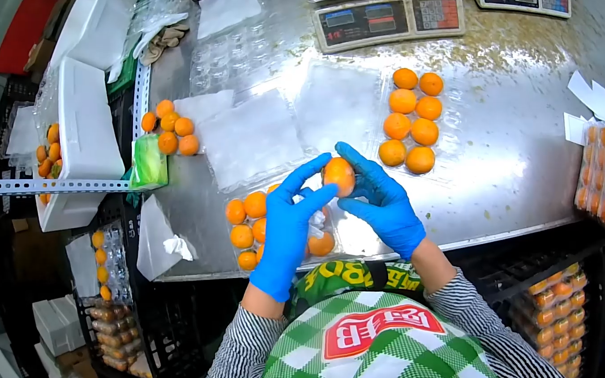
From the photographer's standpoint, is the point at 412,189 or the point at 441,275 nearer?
the point at 441,275

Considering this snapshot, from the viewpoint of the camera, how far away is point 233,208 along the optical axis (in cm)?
55.5

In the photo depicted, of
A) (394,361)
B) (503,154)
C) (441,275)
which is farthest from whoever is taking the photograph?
(503,154)

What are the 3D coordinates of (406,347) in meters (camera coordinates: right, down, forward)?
(0.074, 0.115, 0.165)

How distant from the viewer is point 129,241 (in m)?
0.63

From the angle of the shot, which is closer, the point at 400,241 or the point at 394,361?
the point at 394,361

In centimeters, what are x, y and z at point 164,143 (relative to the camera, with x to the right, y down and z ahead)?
(-34.9, -12.0, 62.1)

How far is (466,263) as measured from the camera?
2.065 ft

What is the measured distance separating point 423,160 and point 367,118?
0.14m

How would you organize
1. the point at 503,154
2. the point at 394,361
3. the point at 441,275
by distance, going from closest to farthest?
the point at 394,361 → the point at 441,275 → the point at 503,154

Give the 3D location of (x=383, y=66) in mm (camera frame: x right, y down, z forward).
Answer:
(166, -267, 530)

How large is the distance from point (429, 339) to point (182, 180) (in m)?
0.65

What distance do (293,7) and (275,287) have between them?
661mm

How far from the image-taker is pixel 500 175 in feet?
1.48

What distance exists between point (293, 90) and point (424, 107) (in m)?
0.28

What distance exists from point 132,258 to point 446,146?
2.647ft

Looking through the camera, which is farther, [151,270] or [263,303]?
[151,270]

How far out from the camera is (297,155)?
54.1cm

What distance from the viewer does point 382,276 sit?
0.42 m

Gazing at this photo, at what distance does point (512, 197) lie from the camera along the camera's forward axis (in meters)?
0.44

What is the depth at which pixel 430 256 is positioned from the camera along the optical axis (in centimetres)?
30.8

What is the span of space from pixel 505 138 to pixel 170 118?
77.2cm

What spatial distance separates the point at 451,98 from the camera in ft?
1.58
